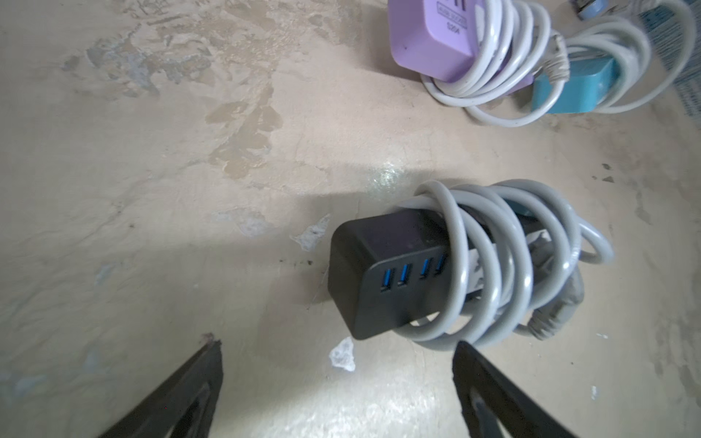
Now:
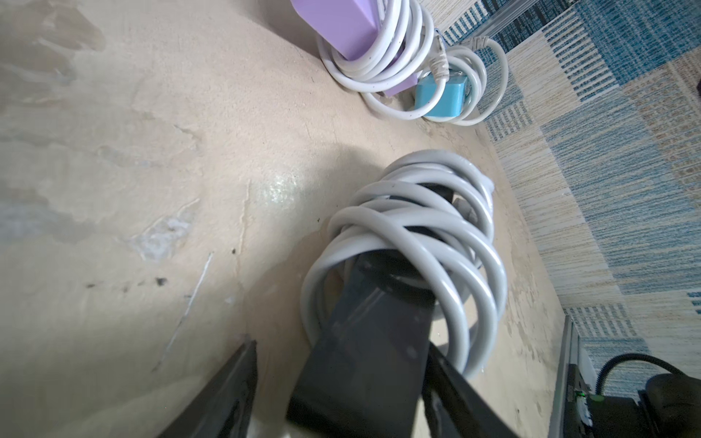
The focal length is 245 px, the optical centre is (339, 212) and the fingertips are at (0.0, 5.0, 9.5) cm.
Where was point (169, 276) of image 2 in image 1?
[313, 260]
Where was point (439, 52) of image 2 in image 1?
[555, 53]
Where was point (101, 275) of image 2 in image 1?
[285, 255]
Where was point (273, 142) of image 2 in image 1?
[376, 168]
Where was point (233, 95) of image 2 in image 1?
[350, 136]
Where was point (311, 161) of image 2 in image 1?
[406, 180]
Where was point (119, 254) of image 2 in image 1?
[292, 246]
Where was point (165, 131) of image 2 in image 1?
[310, 172]
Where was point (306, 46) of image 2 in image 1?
[408, 74]
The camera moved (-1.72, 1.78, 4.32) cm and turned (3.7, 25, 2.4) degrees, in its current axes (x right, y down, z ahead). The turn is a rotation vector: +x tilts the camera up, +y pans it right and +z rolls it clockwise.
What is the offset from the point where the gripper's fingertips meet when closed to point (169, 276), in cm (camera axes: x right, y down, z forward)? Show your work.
Same point in image 1: (313, 260)
Lens distortion: small
Corrected for the turn = (313, 260) rotated by (-3.7, -25, -2.4) degrees = (193, 290)
Disparity in x = 193 - 169 = 24 px
Pixels from centre = 193 - 339 = -146 px
Depth = (focal length * move right - pixels from centre * move ahead) / disparity = (245 * (-1.72) - (-146) * 4.32) / 24 = (-421.4 - (-630.72)) / 24 = 209.32 / 24 = 8.7 cm
Right of the camera ≈ -6.1 cm
Down from the camera ≈ 2.1 cm
Offset = (right, down, depth) - fingertips = (-6.1, 2.1, 8.7) - (0.0, 5.0, 9.5) = (-6.1, -2.9, -0.8) cm
If I closed now, would that point be between the fingertips? no
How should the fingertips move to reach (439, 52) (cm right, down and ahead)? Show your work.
Same point in image 1: (555, 53)
Lens distortion: small
Corrected for the turn = (555, 53) rotated by (-3.7, -25, -2.4) degrees = (403, 100)
Disparity in y = 100 - 52 = 48 px
Pixels from centre = 100 - 212 = -112 px
Depth = (focal length * move down - pixels from centre * move ahead) / disparity = (245 * 1.78 - (-112) * 4.32) / 48 = (436.1 - (-483.84)) / 48 = 919.94 / 48 = 19.2 cm
Right of the camera ≈ 7.8 cm
Down from the camera ≈ -11.8 cm
Offset = (right, down, depth) - fingertips = (7.8, -11.8, 19.2) - (0.0, 5.0, 9.5) = (7.8, -16.8, 9.7) cm
If I closed now, would that point be between the fingertips? no
